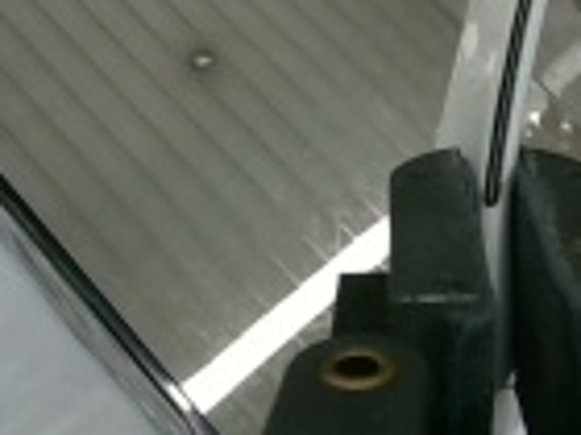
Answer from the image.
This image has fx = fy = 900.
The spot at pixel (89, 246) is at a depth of 9.7 in.
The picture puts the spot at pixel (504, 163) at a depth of 3.7 in.
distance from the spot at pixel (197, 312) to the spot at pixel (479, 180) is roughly 6.1 in
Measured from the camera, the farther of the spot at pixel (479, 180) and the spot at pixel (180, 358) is the spot at pixel (180, 358).
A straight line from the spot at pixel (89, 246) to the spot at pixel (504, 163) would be 6.7 in long.
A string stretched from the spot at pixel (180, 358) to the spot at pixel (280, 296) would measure 1.2 in.
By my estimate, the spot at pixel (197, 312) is 9.5 in from the camera.
